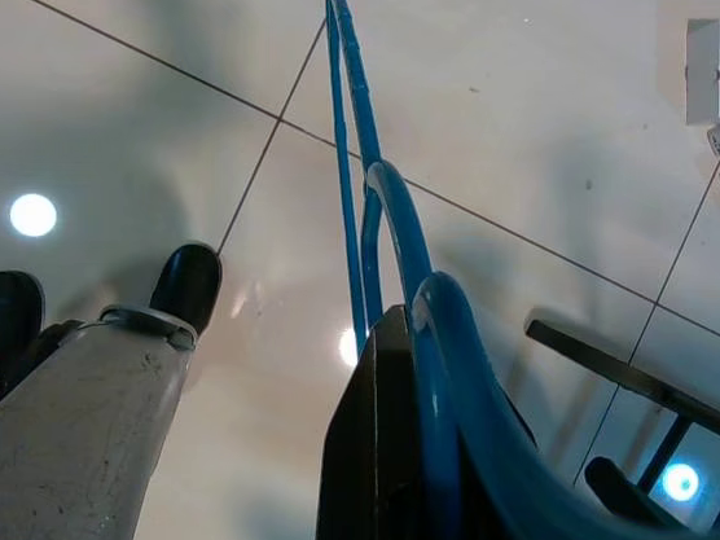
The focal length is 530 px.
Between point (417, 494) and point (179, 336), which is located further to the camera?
point (179, 336)

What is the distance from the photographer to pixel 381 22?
2.111ft

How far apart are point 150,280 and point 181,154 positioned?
0.158 meters

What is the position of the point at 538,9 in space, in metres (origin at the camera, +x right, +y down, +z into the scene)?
(0.235, -0.344, 0.673)

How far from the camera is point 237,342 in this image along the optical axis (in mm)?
665

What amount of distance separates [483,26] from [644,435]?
632mm

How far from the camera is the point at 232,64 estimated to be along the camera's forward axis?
0.624 m

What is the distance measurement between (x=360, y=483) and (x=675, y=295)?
83.5cm

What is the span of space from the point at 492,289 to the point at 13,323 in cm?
58.0

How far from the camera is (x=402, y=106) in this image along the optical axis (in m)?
0.660

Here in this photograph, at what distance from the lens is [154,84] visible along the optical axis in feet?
2.020

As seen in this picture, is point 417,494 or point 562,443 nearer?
point 417,494

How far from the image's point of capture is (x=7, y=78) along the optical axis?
1.945ft

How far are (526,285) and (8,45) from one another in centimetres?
69.9

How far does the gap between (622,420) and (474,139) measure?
1.534 feet

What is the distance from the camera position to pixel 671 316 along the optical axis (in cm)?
76.5

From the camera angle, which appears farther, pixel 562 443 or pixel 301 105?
pixel 562 443

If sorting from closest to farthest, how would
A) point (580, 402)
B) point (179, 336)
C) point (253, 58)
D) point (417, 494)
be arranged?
point (417, 494), point (179, 336), point (253, 58), point (580, 402)

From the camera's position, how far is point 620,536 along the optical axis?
55 millimetres

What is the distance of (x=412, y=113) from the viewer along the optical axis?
664 mm

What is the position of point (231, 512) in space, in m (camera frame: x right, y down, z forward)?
(-0.166, 0.310, 0.686)

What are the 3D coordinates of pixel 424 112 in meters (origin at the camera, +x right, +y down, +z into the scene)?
(0.082, -0.204, 0.666)

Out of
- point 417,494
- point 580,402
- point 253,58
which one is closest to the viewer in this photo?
point 417,494
